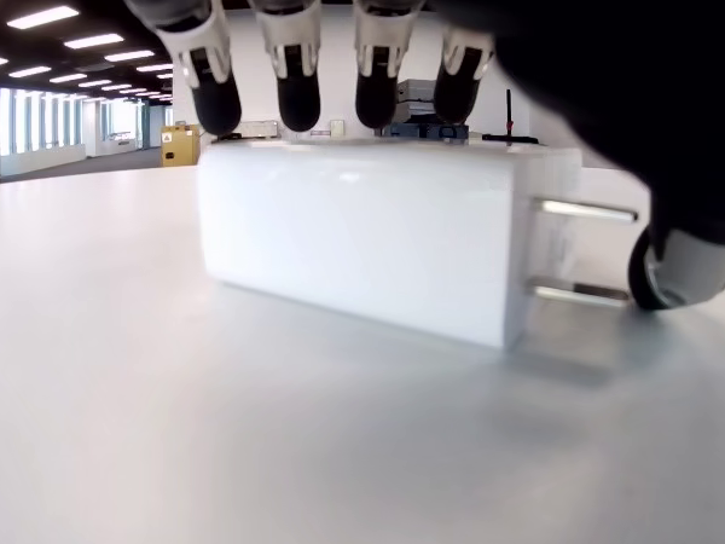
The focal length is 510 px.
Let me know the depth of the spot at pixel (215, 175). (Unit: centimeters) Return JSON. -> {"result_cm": 12.3}
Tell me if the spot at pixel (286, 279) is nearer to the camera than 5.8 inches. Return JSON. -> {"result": true}
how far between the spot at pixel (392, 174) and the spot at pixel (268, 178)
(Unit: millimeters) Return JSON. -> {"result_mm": 32}
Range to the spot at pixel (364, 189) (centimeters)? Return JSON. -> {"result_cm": 10.0}
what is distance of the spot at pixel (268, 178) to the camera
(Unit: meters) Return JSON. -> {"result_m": 0.113}
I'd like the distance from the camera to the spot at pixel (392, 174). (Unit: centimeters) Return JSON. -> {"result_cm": 9.6}
